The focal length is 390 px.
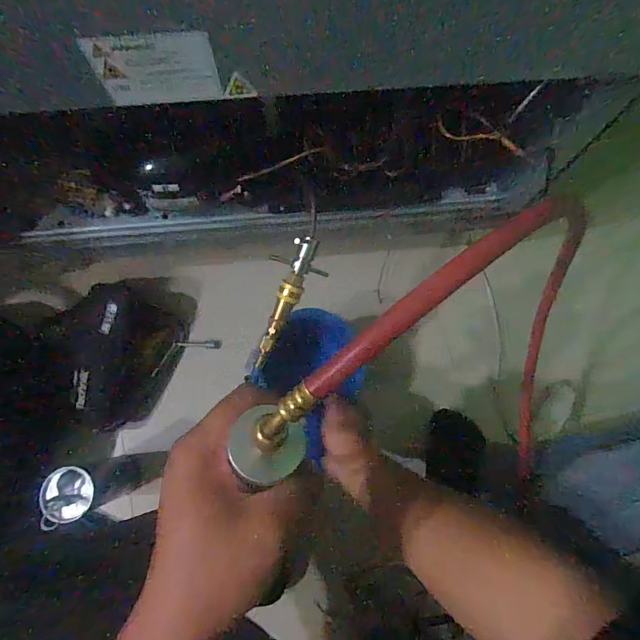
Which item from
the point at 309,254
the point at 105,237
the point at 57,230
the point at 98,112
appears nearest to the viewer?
the point at 309,254

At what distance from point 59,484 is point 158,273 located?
0.335 m

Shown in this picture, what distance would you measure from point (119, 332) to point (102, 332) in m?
0.026

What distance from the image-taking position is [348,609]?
34.5 cm

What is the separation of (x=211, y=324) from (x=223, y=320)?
22 millimetres

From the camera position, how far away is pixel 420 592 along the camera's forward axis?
352 mm

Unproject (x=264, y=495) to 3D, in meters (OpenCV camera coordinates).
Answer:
(-0.029, 0.092, 0.203)

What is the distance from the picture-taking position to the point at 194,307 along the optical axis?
695mm

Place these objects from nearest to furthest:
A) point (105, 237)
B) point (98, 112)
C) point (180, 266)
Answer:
point (98, 112) < point (105, 237) < point (180, 266)

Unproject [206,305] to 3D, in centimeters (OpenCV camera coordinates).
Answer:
(-20.6, -2.6, 70.3)

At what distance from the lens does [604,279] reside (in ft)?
2.396

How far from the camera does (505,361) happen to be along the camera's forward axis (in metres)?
0.681

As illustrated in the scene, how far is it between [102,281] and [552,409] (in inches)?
29.93

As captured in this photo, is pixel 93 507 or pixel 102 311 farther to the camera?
pixel 102 311

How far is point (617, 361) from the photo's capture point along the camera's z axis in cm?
73.5

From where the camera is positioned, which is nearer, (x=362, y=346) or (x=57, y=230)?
(x=362, y=346)

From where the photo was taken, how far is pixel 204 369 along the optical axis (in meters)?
0.718

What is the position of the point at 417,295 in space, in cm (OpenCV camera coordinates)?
(3.8, -1.0, 15.2)

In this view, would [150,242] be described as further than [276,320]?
Yes

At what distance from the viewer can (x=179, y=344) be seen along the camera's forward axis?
69.4 cm

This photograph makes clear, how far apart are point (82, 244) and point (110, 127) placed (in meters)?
0.168

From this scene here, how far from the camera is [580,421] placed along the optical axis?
649 mm

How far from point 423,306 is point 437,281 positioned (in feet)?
0.036
